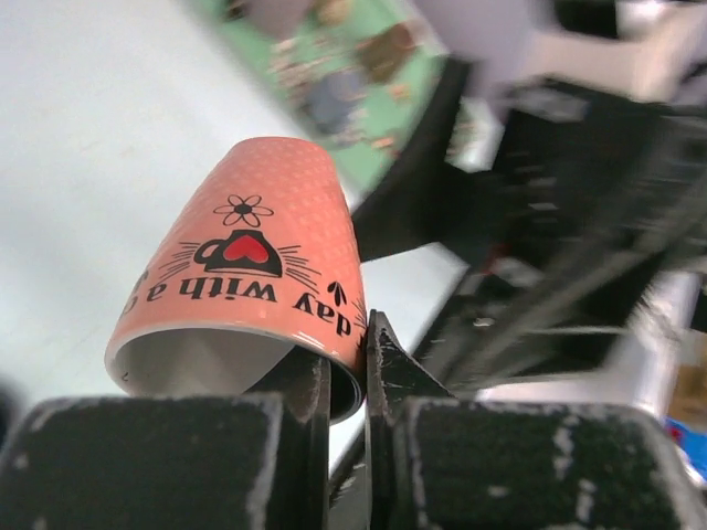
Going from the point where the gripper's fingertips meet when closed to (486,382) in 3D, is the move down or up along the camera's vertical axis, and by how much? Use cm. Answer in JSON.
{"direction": "down", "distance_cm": 2.6}

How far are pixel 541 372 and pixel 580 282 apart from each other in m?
0.045

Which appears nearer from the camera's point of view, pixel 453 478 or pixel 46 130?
pixel 453 478

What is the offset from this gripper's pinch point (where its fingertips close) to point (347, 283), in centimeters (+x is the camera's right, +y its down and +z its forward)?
(-0.1, -1.4, -2.6)

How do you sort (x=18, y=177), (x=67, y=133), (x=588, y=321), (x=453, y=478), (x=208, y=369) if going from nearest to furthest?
(x=453, y=478)
(x=208, y=369)
(x=588, y=321)
(x=18, y=177)
(x=67, y=133)

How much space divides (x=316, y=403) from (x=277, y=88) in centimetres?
58.2

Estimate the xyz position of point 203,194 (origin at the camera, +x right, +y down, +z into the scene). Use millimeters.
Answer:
(-48, -23, 134)

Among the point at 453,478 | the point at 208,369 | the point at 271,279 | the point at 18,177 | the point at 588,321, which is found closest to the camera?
the point at 453,478

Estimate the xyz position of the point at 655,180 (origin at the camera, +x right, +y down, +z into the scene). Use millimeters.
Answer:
(98, -29, 140)

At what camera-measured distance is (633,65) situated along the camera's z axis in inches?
6.50

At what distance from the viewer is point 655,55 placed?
0.548 feet

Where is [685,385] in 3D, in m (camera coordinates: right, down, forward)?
(1.646, 0.589, 2.144)

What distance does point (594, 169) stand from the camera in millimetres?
165

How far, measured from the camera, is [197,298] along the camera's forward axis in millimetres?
98

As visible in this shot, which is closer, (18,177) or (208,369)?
(208,369)

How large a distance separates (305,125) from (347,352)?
1.773 ft

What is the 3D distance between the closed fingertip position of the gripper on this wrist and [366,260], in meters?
0.083

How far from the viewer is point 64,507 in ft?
0.097

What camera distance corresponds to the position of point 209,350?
14.9 cm

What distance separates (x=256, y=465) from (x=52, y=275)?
1.560ft

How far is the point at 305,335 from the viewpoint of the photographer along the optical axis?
0.326 ft

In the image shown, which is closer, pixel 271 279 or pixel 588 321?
pixel 271 279

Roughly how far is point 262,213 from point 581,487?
0.346 feet

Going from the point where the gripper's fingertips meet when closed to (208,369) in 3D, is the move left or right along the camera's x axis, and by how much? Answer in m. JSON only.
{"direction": "left", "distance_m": 0.049}

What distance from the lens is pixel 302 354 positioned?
0.101m

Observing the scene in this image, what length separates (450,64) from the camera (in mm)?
204

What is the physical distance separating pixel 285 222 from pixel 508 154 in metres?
0.133
